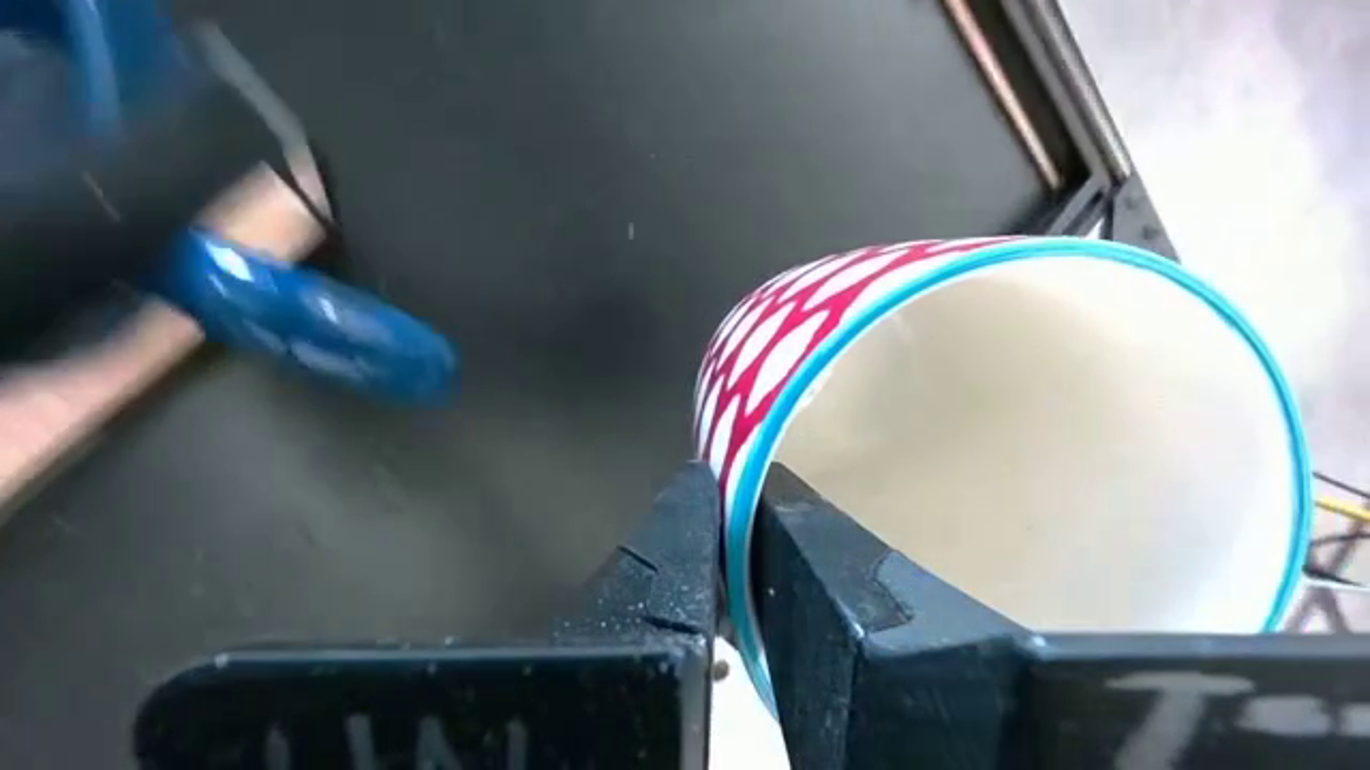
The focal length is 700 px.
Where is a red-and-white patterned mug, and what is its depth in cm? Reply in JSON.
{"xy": [1015, 392], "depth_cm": 13.8}
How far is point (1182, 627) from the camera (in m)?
0.111
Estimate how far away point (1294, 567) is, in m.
0.104
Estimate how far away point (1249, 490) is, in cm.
10.8
